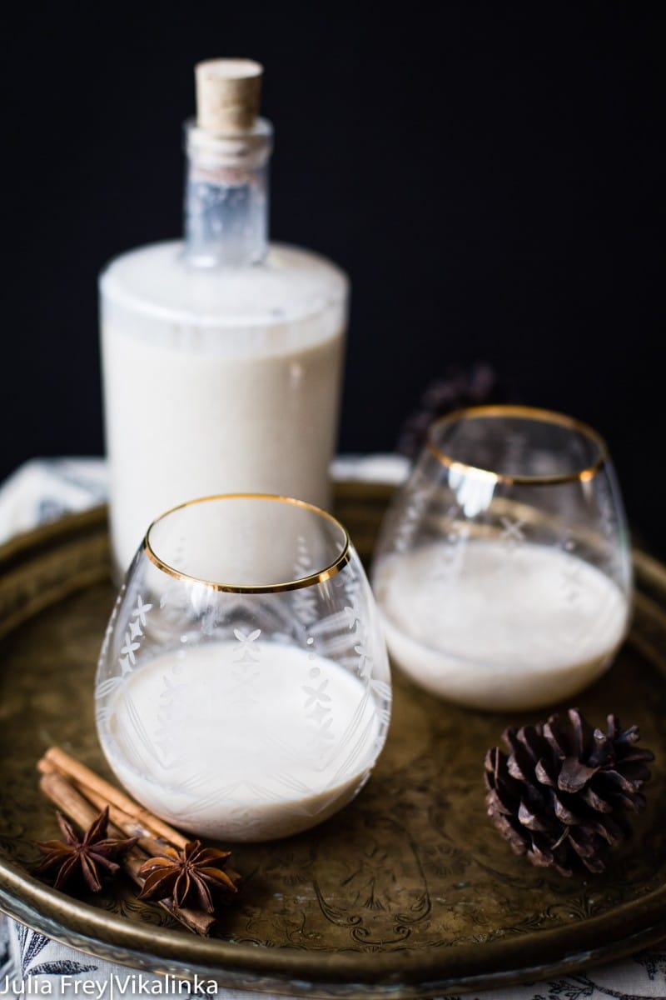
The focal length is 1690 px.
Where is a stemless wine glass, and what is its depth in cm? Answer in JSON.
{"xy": [245, 669], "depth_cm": 50.5}
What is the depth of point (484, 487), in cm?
59.1
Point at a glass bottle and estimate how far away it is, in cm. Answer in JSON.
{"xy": [220, 336], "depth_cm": 61.5}
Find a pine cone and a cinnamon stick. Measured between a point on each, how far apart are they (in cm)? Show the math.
Pine cone: at (565, 790), depth ~ 51.3 cm
Cinnamon stick: at (131, 856), depth ~ 51.9 cm
Difference across the image ~ 13.4 cm
Depth difference = 51.9 - 51.3 = 0.6 cm
Straight-line distance = sqrt(difference across the image**2 + depth difference**2) = sqrt(13.4**2 + 0.6**2) = 13.4 cm
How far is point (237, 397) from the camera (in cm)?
62.7
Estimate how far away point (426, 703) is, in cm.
61.2
